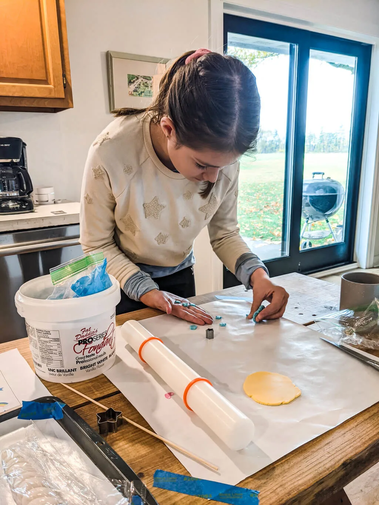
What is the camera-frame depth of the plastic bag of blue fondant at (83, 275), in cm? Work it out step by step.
Edges: (47, 298), (112, 283)
Real span parallel to the image plane ≈ 11.1 cm
Apparent span = √((112 - 47)² + (298 - 283)²) = 67 px
Focal length ≈ 380 px
Depth = focal length × real span / apparent span = 380 × 11.1 / 67 = 63.0 cm
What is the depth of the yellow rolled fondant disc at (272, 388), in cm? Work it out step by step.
Edges: (243, 384), (301, 393)
Real span parallel to the image plane ≈ 9.3 cm
Apparent span = √((301 - 243)² + (393 - 384)²) = 59 px
Depth = focal length × real span / apparent span = 380 × 9.3 / 59 = 59.9 cm
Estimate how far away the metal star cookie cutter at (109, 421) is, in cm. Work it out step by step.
Edges: (108, 408), (108, 435)
Real span parallel to the image plane ≈ 3.7 cm
Apparent span = 435 - 408 = 27 px
Depth = focal length × real span / apparent span = 380 × 3.7 / 27 = 52.1 cm
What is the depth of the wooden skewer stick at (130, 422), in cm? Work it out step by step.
Edges: (61, 384), (218, 470)
Real span parallel to the image plane ≈ 23.0 cm
Apparent span = √((218 - 61)² + (470 - 384)²) = 179 px
Depth = focal length × real span / apparent span = 380 × 23.0 / 179 = 48.8 cm
